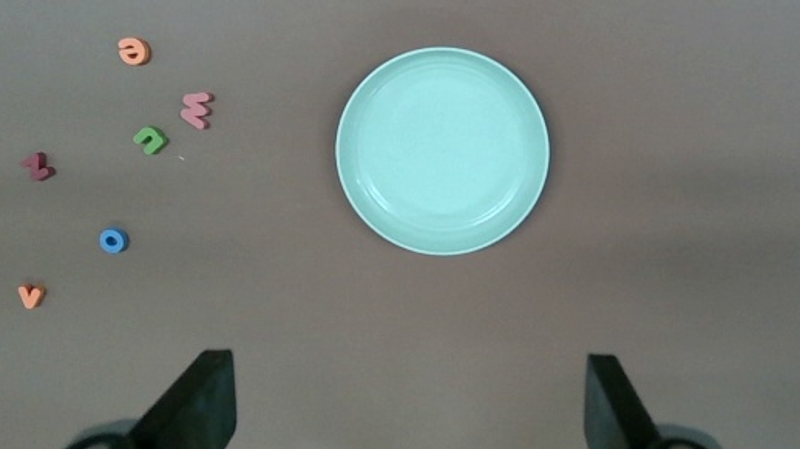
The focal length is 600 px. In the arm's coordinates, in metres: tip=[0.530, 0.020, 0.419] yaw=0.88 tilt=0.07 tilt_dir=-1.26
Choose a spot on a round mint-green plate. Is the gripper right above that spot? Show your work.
Round mint-green plate: pixel (442, 151)
Spot straight below the gripper: (456, 135)
Error right in the picture ≈ -0.014 m
Error up in the picture ≈ -0.016 m
Picture right, in the arm's axes = (cos(yaw), sin(yaw)) = (cos(0.88), sin(0.88)) = (0.637, 0.771)
Picture up, in the arm's axes = (-sin(yaw), cos(yaw)) = (-0.771, 0.637)
Move = error right × picture right + error up × picture up = -0.014 × (0.637, 0.771) + (-0.016) × (-0.771, 0.637) = (0.003, -0.021) m
Target = tip + move = (0.530, 0.020) + (0.003, -0.021) = (0.533, -0.001) m
Distance to move = √(0.003² + (-0.021)²) = 0.021 m
Lined up (within 0.02 m)? 0.021 ≥ 0.02, so no
